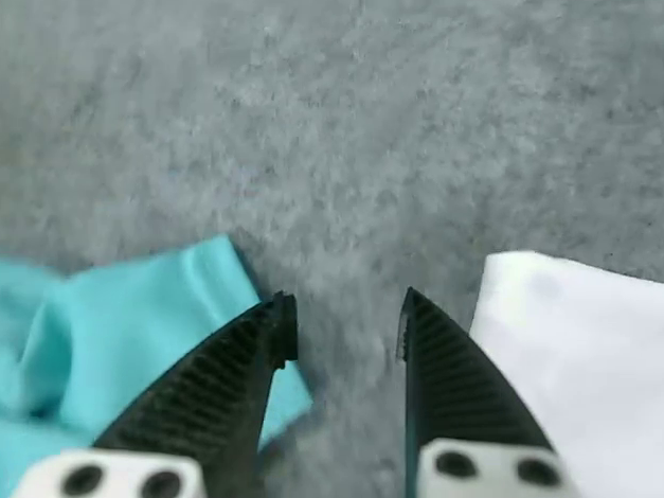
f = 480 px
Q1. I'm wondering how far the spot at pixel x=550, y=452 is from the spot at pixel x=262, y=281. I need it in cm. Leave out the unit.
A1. 11.5

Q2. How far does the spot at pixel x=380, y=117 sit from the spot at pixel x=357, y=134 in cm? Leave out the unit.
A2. 1.1

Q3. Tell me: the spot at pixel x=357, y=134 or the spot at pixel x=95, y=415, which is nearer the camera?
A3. spot at pixel x=95, y=415

